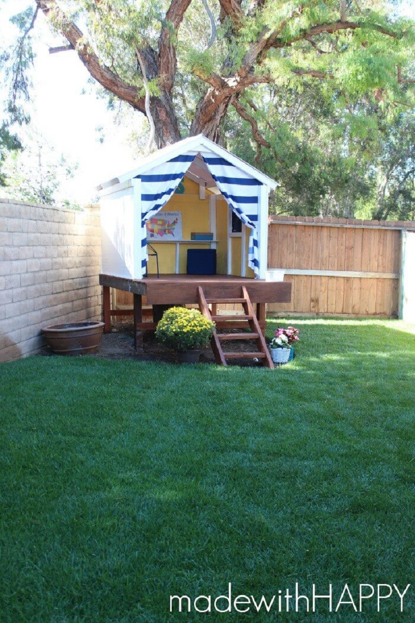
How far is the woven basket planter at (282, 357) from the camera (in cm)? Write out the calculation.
Opposite edges: (269, 349), (292, 349)
Real size ≈ 26.6 cm
Size in pixels = 292 - 269 = 23 px
Focal length ≈ 580 px
Distance from the camera = focal length · real size / size in pixels = 580 · 26.6 / 23 = 670.8 cm
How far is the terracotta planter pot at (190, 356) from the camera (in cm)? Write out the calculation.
Opposite edges: (176, 357), (200, 356)
Real size ≈ 27.8 cm
Size in pixels = √((200 - 176)² + (357 - 356)²) = 24 px
Distance from the camera = focal length · real size / size in pixels = 580 · 27.8 / 24 = 671.8 cm
